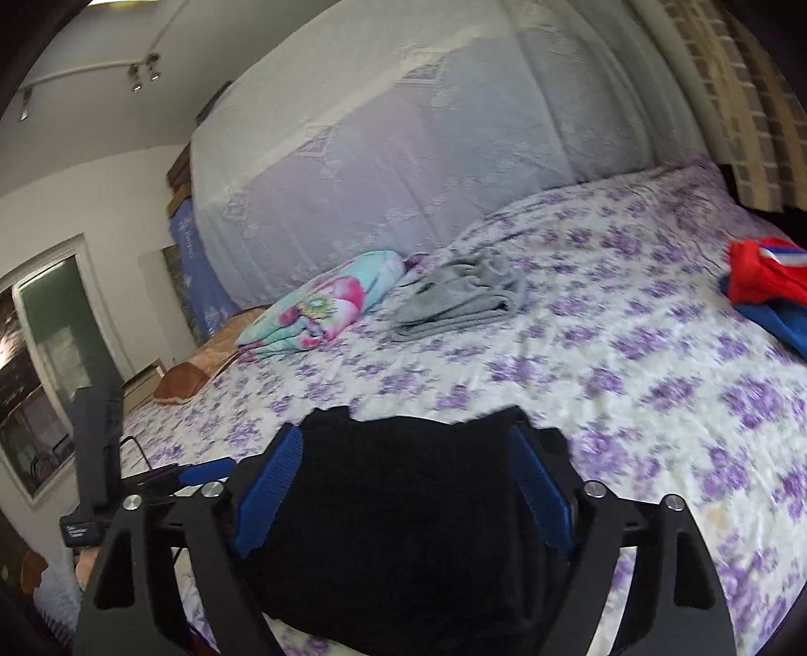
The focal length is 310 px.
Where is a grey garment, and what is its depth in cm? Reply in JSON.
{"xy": [474, 290], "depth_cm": 51.1}
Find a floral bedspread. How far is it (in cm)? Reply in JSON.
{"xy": [668, 392], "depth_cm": 19.2}
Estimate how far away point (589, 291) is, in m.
0.44
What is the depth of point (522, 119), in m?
0.60
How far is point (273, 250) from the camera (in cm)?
113.1
